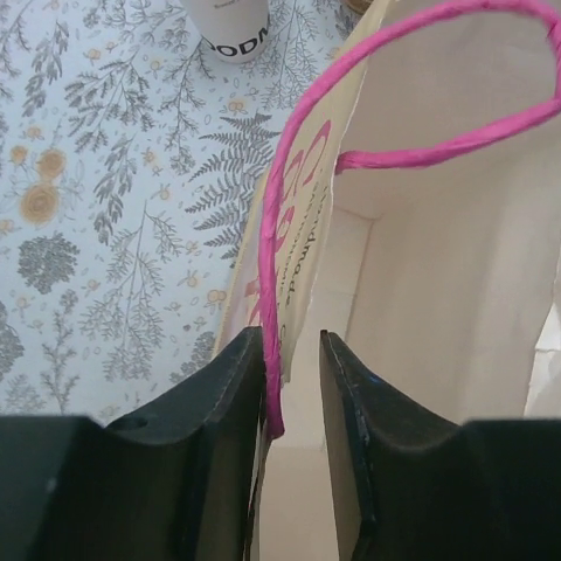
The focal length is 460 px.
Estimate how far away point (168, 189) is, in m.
0.431
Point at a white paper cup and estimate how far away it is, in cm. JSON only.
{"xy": [235, 26], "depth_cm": 38.1}
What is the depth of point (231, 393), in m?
0.091
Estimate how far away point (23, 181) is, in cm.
44.9
